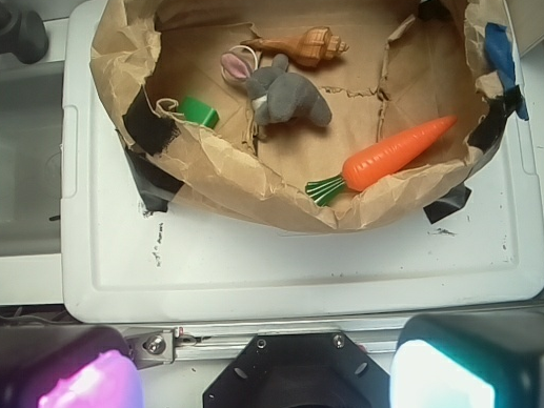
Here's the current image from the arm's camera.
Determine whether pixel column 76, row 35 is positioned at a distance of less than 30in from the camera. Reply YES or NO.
YES
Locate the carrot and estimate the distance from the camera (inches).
column 397, row 154, 10.5in
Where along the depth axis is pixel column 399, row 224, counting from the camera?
About 11.4in
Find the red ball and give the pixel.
I'd need a view that shows the red ball, and this one doesn't.
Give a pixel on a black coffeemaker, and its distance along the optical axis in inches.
The camera can't see the black coffeemaker from here.
